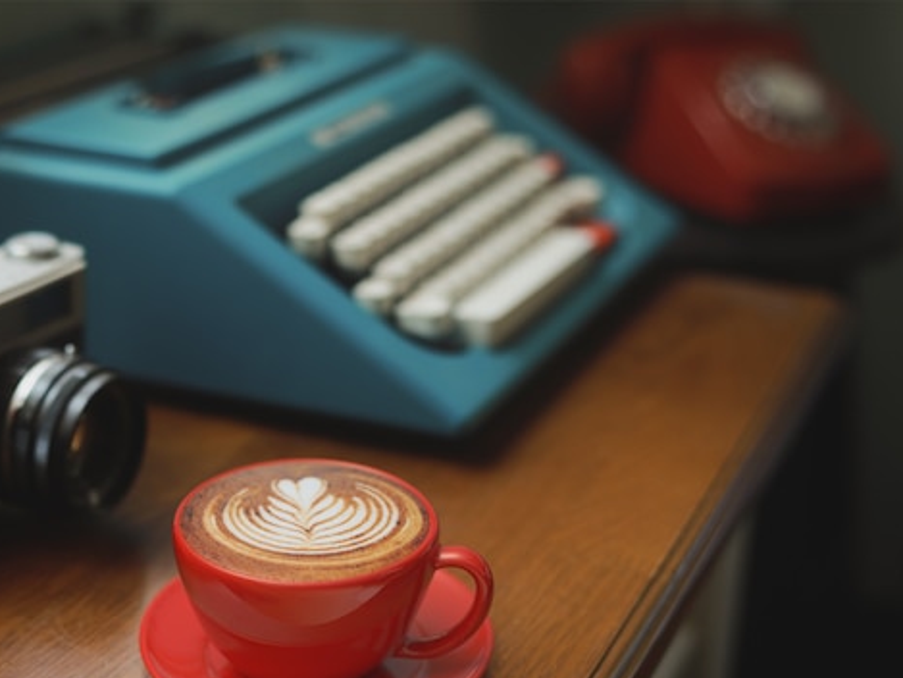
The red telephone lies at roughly 1517 mm from the camera.
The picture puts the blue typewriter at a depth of 1133 mm.
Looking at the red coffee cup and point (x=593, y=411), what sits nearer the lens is the red coffee cup.
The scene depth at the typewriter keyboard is 1191 mm.
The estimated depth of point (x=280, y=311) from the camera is 1098 mm.
